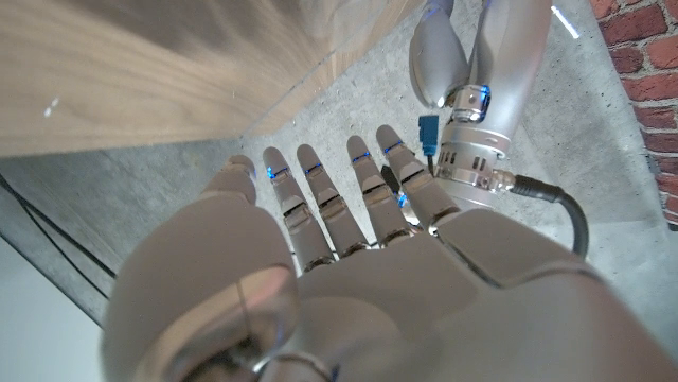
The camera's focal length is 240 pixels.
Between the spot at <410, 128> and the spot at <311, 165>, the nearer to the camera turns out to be the spot at <311, 165>.
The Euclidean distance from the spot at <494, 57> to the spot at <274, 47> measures 191 mm.
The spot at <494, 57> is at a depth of 160 mm.
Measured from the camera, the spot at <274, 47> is 236 mm away.
